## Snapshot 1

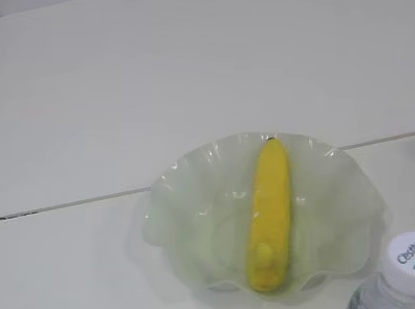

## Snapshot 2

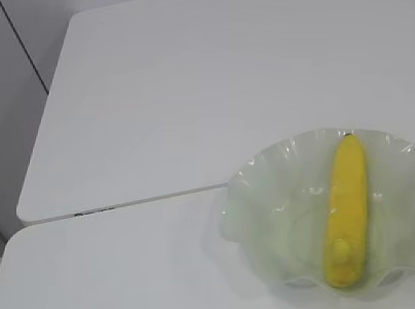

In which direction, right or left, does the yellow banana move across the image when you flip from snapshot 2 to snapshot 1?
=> left
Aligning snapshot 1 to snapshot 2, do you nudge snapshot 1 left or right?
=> right
